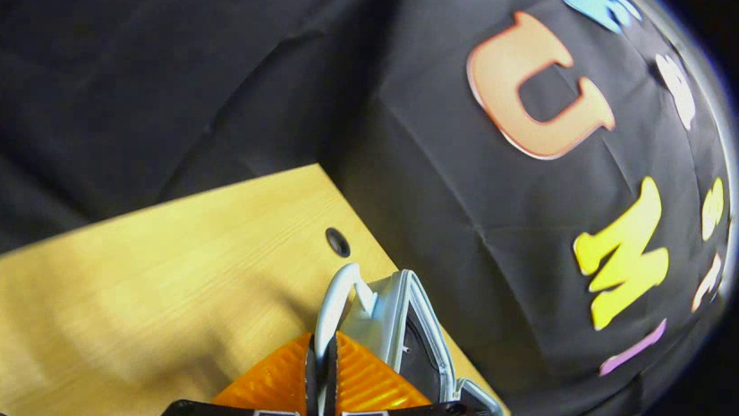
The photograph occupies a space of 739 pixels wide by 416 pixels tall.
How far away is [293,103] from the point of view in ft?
1.71

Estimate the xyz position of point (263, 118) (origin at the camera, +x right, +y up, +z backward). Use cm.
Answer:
(-21.3, 21.2, -53.5)

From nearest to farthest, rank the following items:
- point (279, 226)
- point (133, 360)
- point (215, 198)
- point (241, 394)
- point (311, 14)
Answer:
point (241, 394) → point (133, 360) → point (215, 198) → point (279, 226) → point (311, 14)

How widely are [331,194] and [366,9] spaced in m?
0.42

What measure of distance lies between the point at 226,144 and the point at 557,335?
0.91m

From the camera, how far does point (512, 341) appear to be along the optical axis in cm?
54.1

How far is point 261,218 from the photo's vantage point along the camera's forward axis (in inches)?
11.43

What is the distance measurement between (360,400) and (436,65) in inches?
21.49

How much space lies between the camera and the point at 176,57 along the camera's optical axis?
35.2cm

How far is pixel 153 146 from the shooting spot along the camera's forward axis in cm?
45.6

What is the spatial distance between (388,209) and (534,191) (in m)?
0.29

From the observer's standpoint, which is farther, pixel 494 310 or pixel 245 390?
pixel 494 310

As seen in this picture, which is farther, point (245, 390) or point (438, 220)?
point (438, 220)

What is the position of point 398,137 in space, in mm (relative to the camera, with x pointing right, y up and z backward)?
(55, 144, -502)

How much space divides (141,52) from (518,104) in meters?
0.69

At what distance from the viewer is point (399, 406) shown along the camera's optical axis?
76 millimetres

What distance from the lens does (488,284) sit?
528mm

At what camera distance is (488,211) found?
19.77 inches

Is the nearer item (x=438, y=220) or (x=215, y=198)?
(x=215, y=198)

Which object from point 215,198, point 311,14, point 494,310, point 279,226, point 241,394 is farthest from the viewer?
point 494,310

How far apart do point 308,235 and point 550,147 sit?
18.69 inches

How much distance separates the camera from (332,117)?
52.6cm

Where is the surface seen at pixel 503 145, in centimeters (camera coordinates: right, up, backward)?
(24.9, 12.9, -47.6)
